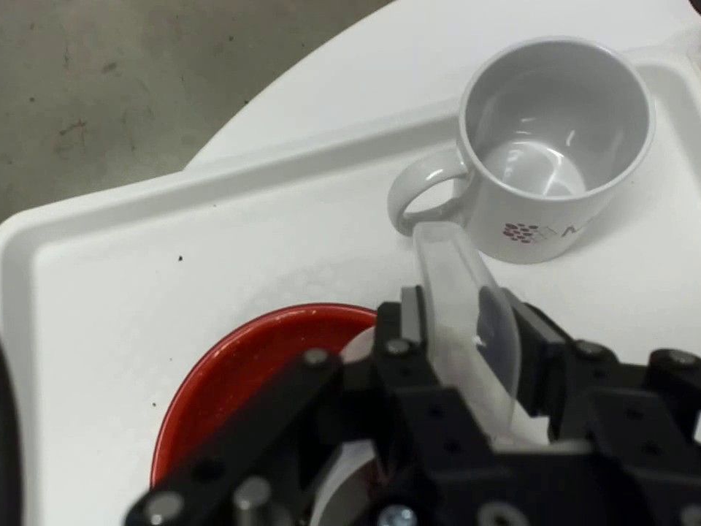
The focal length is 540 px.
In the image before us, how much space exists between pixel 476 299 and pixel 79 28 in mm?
1653

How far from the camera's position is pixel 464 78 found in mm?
358

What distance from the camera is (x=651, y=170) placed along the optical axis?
1.036 feet

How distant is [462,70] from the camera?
35.9 centimetres

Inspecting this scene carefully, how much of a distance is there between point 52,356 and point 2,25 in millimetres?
1574

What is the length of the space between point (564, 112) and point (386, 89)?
0.399 ft

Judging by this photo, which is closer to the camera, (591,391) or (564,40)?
(591,391)

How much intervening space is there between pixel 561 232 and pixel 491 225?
3.4 cm

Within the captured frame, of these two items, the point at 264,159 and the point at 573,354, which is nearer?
the point at 573,354

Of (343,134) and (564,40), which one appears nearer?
(564,40)

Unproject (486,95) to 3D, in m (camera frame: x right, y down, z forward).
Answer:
(0.067, -0.082, 0.263)

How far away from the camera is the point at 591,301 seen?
0.304 meters

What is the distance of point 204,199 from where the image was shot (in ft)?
1.154

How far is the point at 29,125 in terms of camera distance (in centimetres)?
140.3

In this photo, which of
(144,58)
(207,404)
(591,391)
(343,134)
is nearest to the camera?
(591,391)

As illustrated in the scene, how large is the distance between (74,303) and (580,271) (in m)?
0.318

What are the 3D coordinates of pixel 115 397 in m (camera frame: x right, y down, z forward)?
(-0.145, 0.083, 0.332)

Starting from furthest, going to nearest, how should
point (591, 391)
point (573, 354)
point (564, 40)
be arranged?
point (564, 40), point (573, 354), point (591, 391)

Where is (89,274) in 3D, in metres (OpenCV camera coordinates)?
(-0.173, 0.007, 0.356)

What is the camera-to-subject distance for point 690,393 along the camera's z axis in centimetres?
11.2

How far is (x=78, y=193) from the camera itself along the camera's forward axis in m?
1.331

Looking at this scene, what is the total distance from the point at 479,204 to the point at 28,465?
0.995 feet

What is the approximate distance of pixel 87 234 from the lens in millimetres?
361
